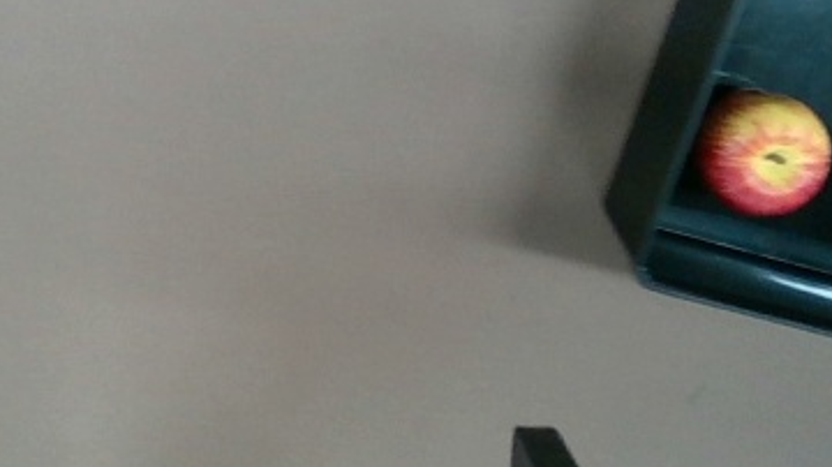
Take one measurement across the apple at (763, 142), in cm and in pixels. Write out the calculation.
Real size ≈ 7.4 cm
Endpoints: (763, 91), (763, 216)
Size in pixels = 216 - 91 = 125 px
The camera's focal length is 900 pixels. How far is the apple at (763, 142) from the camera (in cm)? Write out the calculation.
Depth = focal length × real size / size in pixels = 900 × 7.4 / 125 = 53.3 cm
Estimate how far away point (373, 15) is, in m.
0.572
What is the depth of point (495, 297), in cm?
61.7
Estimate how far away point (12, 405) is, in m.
0.652
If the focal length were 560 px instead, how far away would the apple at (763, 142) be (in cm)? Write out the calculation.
Depth = focal length × real size / size in pixels = 560 × 7.4 / 125 = 33.2 cm
